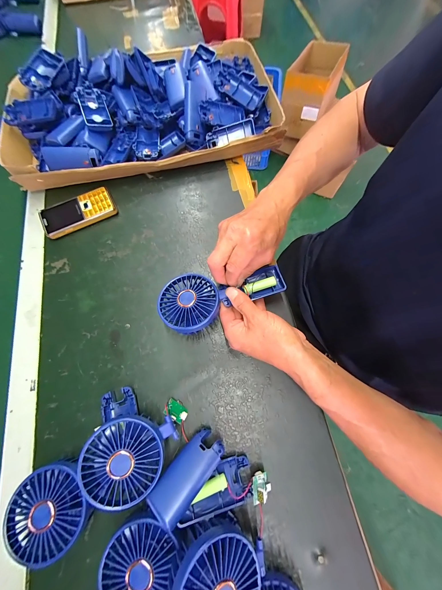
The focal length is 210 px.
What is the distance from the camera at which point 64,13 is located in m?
0.66

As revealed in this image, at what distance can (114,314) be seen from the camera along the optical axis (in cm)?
34.5

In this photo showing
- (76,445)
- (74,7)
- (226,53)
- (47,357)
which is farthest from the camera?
(74,7)

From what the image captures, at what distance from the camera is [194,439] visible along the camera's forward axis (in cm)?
27.2

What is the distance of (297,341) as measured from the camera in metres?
0.24

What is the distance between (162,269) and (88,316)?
139mm

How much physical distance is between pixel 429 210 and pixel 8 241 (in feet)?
3.81

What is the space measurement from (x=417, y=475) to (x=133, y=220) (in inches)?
20.43

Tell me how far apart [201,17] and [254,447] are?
2.29 m

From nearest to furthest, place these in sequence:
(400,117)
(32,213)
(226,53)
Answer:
(400,117), (32,213), (226,53)

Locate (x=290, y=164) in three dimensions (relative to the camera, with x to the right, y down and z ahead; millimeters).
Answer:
(102, -191, 313)

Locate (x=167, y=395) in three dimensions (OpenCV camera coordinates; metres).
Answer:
(-0.077, 0.144, 0.307)

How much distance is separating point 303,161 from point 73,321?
0.43 meters

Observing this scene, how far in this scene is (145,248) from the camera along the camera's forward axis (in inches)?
14.85

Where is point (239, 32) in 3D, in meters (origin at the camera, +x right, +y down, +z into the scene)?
(0.142, -2.052, 1.672)

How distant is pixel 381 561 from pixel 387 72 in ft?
4.19

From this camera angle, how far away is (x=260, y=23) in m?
1.78

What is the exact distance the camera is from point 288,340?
0.24 m

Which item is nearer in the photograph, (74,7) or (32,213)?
(32,213)

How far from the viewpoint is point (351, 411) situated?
0.779 feet

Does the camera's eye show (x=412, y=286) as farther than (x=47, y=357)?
No

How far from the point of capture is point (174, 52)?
49.6 cm
